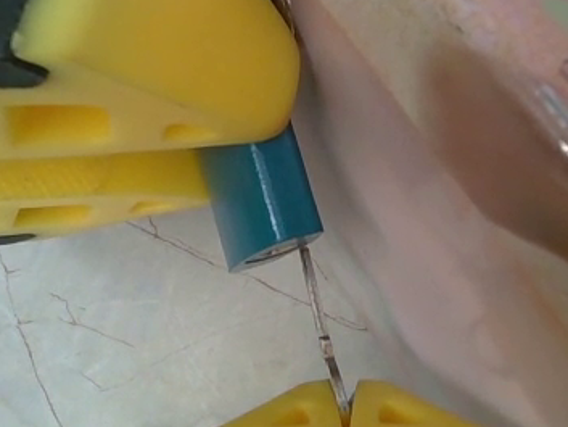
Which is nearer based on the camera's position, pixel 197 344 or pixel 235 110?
pixel 235 110

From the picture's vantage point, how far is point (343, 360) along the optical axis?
0.151m

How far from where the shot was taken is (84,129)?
73 mm

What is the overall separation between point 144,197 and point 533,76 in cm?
6.0

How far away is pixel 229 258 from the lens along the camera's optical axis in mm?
95

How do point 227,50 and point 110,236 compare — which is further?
point 110,236

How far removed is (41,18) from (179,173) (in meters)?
0.045

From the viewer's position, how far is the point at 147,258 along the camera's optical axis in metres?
0.168

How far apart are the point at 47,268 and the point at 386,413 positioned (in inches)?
4.56

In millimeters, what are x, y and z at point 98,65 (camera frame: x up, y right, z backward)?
(14, -17, -58)

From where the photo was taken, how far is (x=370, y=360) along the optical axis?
15.0cm

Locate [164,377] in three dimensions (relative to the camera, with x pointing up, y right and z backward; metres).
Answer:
(-0.039, -0.028, -0.155)

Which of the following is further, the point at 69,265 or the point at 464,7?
the point at 69,265

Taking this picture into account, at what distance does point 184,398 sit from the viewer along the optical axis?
15.3 cm

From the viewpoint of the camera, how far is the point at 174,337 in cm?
15.9

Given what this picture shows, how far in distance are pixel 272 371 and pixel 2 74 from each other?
11.1 cm

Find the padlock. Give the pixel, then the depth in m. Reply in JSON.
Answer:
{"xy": [267, 202], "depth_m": 0.085}

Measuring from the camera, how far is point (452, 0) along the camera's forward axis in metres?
0.060
